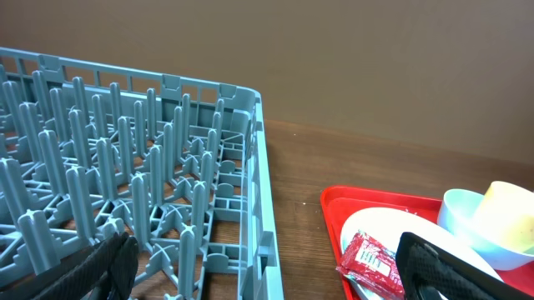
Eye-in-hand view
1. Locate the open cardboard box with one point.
not found
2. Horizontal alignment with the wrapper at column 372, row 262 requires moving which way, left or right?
right
